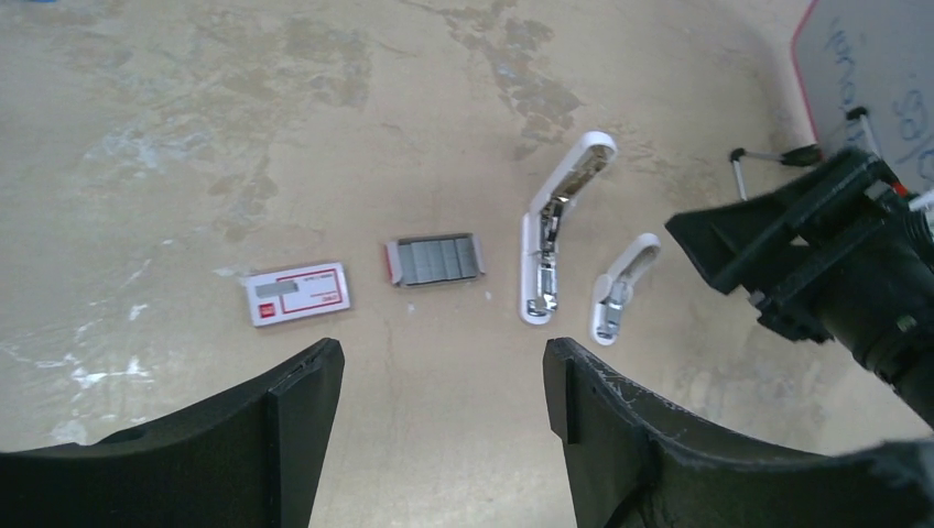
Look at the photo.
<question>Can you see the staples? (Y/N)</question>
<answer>Y</answer>
